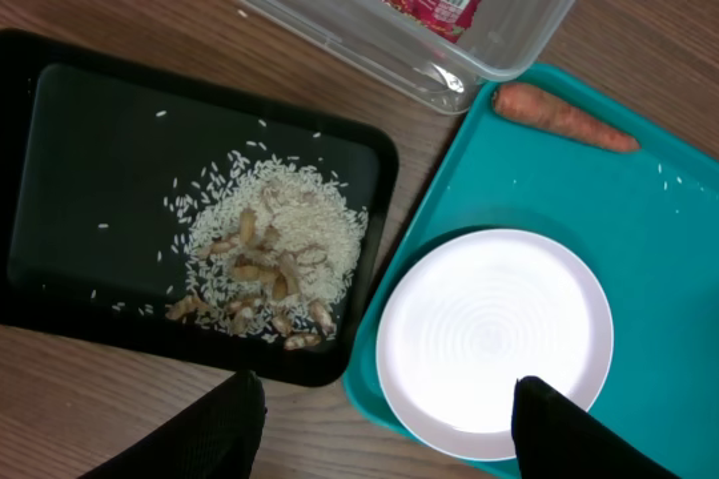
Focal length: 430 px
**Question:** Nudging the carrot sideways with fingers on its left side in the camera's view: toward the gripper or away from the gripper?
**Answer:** away from the gripper

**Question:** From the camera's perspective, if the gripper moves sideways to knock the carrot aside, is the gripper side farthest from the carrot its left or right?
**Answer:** left

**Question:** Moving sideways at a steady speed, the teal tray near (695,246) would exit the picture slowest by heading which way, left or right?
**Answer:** left

